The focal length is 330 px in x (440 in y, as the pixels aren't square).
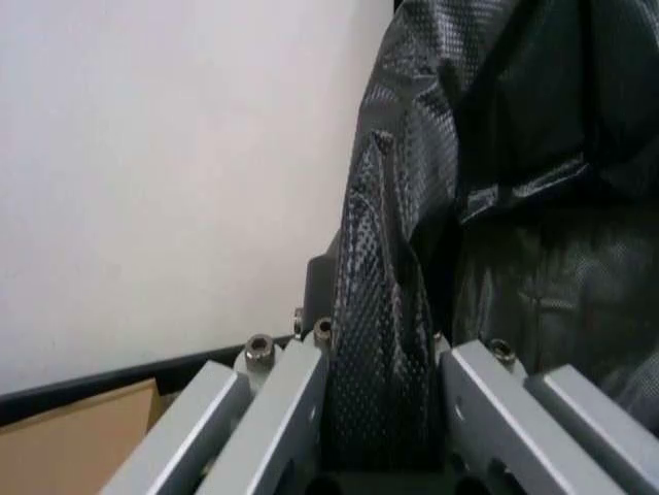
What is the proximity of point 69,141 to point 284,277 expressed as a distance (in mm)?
314

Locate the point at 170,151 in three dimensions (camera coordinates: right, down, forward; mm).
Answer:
(-203, -95, 430)

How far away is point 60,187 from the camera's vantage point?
0.431 meters

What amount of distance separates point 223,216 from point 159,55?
0.172 metres

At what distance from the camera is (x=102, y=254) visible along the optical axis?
0.483 metres

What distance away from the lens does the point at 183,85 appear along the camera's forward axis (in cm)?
39.7

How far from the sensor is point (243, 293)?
0.548 metres

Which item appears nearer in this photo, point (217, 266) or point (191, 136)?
point (191, 136)

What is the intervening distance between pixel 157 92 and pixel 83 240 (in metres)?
0.207

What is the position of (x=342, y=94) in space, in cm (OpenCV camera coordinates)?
(2.0, -14.9, 42.7)

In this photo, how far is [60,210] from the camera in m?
0.446

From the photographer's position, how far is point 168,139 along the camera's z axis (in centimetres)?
42.3

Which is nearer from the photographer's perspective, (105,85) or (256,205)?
(105,85)

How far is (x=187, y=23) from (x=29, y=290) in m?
0.395

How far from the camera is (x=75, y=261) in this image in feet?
1.584

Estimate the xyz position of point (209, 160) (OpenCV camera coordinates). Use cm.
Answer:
(-15.6, -8.9, 44.3)

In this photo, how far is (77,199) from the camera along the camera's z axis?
0.442 metres

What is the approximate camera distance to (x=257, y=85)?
409 millimetres

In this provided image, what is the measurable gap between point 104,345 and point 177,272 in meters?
0.170

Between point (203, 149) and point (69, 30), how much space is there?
16.1cm

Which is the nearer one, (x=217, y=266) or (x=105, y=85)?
(x=105, y=85)
